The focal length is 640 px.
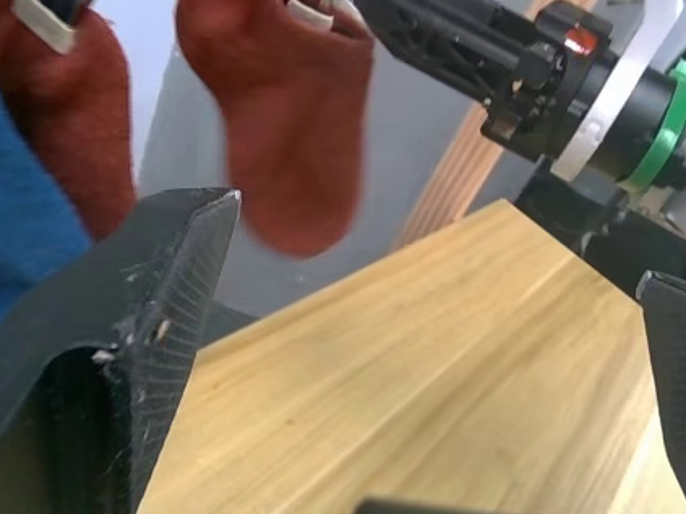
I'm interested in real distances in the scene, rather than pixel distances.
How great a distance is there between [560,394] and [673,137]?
28.9 centimetres

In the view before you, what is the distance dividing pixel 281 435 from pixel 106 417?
0.34 m

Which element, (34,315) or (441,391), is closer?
(34,315)

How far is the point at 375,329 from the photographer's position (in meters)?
0.49

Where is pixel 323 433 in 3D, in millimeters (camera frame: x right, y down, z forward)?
(-12, 109, 403)

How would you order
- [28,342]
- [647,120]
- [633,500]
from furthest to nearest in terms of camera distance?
[633,500], [647,120], [28,342]

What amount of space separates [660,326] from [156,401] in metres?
0.07

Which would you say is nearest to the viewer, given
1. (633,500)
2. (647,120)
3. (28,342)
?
(28,342)

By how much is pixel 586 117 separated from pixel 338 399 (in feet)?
0.86

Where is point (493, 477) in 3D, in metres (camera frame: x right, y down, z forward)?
(0.095, 0.139, 0.401)

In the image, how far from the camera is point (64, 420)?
6.6 cm

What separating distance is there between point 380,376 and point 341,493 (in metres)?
0.10

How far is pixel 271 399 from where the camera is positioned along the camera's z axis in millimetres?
415

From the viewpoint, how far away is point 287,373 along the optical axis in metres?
0.43

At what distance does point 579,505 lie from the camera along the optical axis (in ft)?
1.30

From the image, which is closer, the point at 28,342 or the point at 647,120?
the point at 28,342

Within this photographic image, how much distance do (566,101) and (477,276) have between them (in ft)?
1.13

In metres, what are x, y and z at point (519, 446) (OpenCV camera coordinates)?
(0.119, 0.128, 0.426)

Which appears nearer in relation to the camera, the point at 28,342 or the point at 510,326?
the point at 28,342

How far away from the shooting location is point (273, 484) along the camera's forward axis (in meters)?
0.37

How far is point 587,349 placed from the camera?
0.51 metres

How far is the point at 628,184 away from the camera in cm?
24.2

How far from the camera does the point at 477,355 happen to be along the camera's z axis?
1.594ft
